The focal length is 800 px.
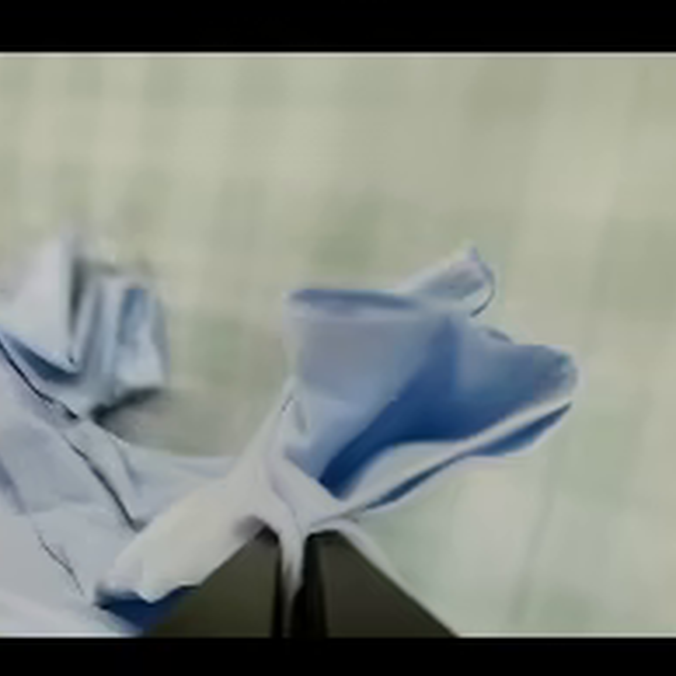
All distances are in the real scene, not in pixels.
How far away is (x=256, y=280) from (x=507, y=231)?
154mm

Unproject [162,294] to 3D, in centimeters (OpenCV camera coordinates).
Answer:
(-11.5, -2.9, 52.0)

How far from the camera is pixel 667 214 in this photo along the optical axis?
382mm

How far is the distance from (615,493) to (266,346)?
0.210m

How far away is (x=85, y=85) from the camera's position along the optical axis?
1.907 ft

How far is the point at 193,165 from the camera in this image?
20.66 inches

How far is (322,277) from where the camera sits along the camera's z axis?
46.7cm

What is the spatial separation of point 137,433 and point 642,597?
1.008 feet

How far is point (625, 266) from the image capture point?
0.388 meters

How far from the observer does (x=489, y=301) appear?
0.419 m

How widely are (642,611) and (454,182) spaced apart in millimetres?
230

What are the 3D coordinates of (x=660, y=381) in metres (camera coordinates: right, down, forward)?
(0.148, 0.020, 0.377)

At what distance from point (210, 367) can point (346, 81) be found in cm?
18.8

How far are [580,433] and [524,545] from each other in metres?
0.061

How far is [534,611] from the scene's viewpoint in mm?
387

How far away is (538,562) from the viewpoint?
390mm

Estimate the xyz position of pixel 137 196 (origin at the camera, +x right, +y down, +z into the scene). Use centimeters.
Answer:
(-13.6, -9.6, 54.2)

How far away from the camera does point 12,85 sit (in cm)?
61.5
